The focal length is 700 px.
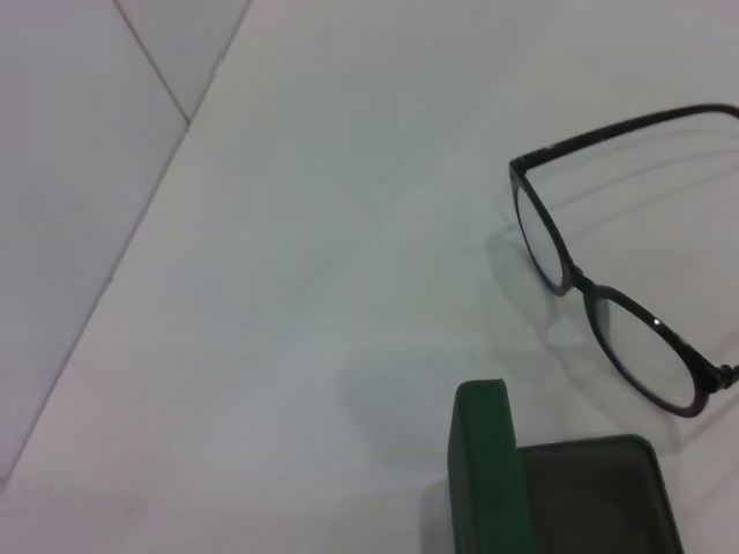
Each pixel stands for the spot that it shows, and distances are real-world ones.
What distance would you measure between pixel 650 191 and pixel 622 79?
92 millimetres

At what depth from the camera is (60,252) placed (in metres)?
0.384

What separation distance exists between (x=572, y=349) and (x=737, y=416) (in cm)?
7.1

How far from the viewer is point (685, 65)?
1.360ft

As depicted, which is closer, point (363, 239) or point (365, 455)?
point (365, 455)

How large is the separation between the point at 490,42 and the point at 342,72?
10.3 cm

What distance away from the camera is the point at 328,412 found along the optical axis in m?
0.338

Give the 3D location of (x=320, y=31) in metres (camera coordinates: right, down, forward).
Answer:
(-0.031, -0.189, 0.537)

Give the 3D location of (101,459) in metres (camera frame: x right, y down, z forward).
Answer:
(-0.130, 0.090, 0.355)

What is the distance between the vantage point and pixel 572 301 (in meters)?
0.339

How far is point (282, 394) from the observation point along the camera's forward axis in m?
0.351

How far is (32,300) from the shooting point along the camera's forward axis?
1.206 feet

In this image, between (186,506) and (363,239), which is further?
(363,239)

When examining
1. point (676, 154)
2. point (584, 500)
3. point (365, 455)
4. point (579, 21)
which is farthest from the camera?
point (579, 21)

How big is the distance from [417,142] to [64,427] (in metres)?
0.259

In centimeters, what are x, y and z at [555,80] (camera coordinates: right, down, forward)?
(12.0, -12.3, 43.6)

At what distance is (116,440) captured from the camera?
360mm

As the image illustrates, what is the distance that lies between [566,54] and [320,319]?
0.235m

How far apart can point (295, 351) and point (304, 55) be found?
25.8 centimetres

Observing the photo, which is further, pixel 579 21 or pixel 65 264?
pixel 579 21

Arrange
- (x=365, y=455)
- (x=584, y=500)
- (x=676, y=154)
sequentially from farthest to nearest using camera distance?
(x=676, y=154) → (x=365, y=455) → (x=584, y=500)

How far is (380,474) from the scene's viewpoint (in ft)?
1.024

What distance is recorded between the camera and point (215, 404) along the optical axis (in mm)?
358
